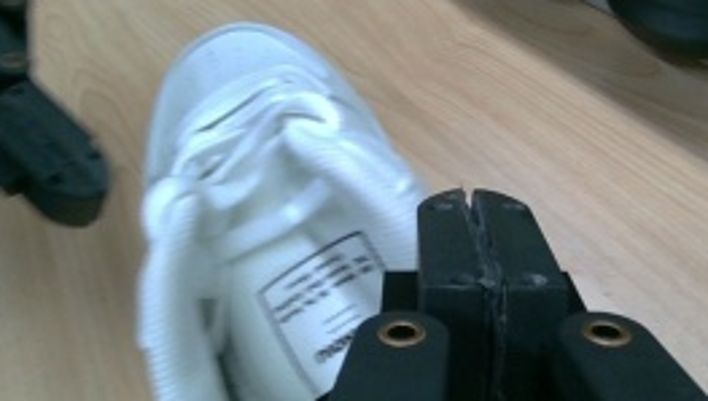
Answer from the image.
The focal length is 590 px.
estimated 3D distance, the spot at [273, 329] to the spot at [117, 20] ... 345 millimetres
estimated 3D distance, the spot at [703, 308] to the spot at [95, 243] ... 267 millimetres
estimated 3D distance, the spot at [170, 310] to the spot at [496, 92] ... 174 millimetres
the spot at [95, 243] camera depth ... 298 millimetres
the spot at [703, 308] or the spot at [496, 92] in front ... the spot at [703, 308]
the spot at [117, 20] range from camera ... 428 millimetres
